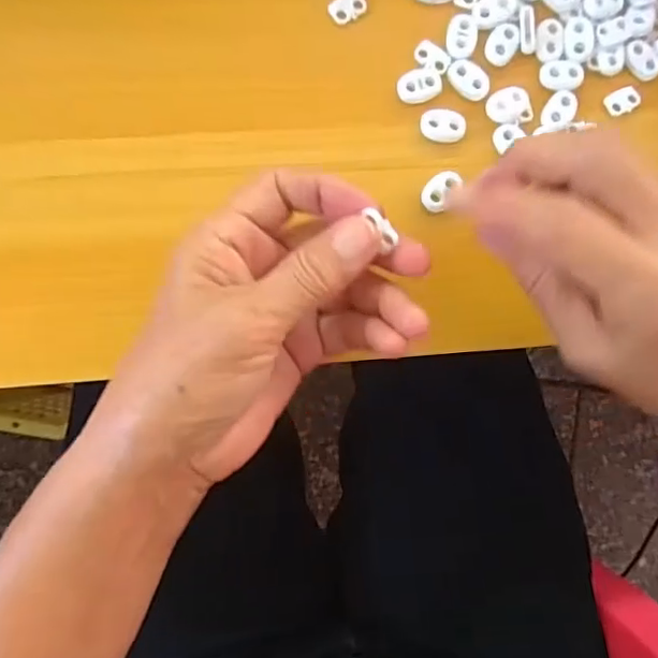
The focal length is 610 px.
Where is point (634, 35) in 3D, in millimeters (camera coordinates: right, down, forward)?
(159, -152, 305)

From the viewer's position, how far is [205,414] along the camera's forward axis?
0.222 m

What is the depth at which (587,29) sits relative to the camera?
30.3cm

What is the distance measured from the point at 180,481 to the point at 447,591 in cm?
23.9

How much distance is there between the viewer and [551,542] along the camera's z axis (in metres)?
0.416

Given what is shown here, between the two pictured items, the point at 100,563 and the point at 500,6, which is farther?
the point at 500,6

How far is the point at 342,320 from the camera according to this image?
0.847 ft

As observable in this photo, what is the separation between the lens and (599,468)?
81.5 cm

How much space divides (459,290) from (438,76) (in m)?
0.110

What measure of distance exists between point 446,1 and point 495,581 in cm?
34.7

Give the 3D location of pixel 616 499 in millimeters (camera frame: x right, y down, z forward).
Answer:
(396, 235, 807)

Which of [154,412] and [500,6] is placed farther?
[500,6]

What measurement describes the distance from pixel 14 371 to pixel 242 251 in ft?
0.472

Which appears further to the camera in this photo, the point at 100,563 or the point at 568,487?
the point at 568,487

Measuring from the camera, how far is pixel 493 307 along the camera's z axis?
0.897 ft

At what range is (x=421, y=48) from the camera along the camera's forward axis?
304mm

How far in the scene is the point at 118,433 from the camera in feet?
0.729

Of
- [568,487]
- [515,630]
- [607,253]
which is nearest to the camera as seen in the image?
[607,253]

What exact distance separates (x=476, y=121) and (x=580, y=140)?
0.099 m

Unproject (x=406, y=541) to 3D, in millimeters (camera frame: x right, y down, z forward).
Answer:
(53, 144, 407)

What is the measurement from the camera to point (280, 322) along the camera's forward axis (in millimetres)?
222

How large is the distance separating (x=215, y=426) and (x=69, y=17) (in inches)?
8.59

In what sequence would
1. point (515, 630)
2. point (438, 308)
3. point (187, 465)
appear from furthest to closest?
point (515, 630) → point (438, 308) → point (187, 465)
